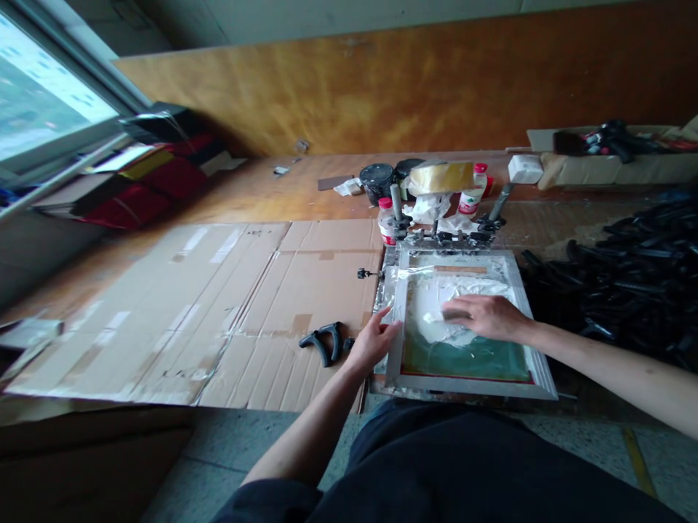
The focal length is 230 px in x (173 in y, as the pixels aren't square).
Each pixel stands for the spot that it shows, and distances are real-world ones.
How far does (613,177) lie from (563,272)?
0.491 metres

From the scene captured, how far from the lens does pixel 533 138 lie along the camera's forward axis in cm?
64.6

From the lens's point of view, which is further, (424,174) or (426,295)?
(426,295)

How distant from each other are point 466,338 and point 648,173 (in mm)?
884

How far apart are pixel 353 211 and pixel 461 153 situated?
2.350 feet

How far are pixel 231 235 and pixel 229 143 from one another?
2.806 ft

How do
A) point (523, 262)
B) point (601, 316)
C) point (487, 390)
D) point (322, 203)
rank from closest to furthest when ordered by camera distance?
point (487, 390), point (601, 316), point (523, 262), point (322, 203)

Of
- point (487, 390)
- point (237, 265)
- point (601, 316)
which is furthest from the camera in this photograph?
point (237, 265)

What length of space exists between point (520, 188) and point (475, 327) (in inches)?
34.03

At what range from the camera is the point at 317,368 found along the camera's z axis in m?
0.520

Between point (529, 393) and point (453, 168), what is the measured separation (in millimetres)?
465

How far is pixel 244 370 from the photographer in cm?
57.3

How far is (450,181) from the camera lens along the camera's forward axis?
1.068 ft

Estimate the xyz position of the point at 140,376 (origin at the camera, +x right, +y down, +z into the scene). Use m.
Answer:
(-0.469, 0.357, 0.646)

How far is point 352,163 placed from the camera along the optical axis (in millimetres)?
1201

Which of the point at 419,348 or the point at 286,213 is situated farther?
the point at 286,213

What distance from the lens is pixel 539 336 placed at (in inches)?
9.68

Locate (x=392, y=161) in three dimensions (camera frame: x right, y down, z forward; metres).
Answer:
(0.235, -0.709, 1.179)

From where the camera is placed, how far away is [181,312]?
2.479 ft

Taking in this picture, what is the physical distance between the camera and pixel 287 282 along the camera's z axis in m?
0.719

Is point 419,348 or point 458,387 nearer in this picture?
point 458,387

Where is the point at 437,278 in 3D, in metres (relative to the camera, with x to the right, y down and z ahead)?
(0.191, 0.049, 0.458)

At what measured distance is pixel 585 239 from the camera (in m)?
0.552
